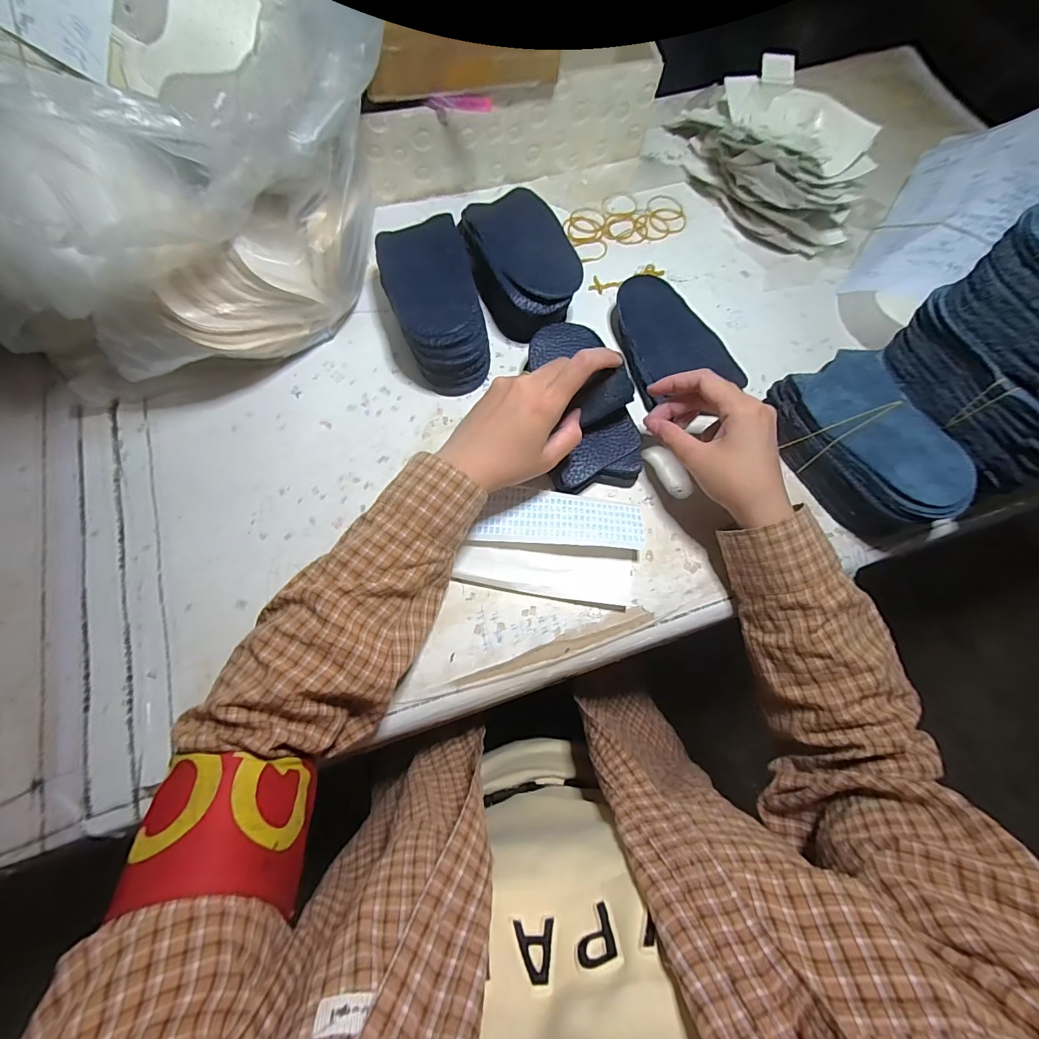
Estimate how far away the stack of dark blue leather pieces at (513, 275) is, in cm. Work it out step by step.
Edges: (474, 203), (542, 328)
True size ≈ 13.9 cm
Size in the image = √((542 - 474)² + (328 - 203)²) = 142 px
Focal length ≈ 440 px
Distance from the camera = focal length · true size / size in the image = 440 · 13.9 / 142 = 43.1 cm
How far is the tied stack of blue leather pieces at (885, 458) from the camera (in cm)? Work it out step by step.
Edges: (788, 376), (927, 532)
True size ≈ 17.6 cm
Size in the image = √((927 - 788)² + (532 - 376)²) = 209 px
Distance from the camera = focal length · true size / size in the image = 440 · 17.6 / 209 = 37.1 cm
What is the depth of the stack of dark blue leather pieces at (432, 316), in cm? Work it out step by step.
Edges: (411, 226), (463, 394)
True size ≈ 16.5 cm
Size in the image = √((463 - 411)² + (394 - 226)²) = 176 px
Distance from the camera = focal length · true size / size in the image = 440 · 16.5 / 176 = 41.2 cm
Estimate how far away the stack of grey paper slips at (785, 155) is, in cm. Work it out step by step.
Edges: (684, 108), (846, 240)
True size ≈ 23.0 cm
Size in the image = √((846 - 684)² + (240 - 108)²) = 209 px
Distance from the camera = focal length · true size / size in the image = 440 · 23.0 / 209 = 48.4 cm
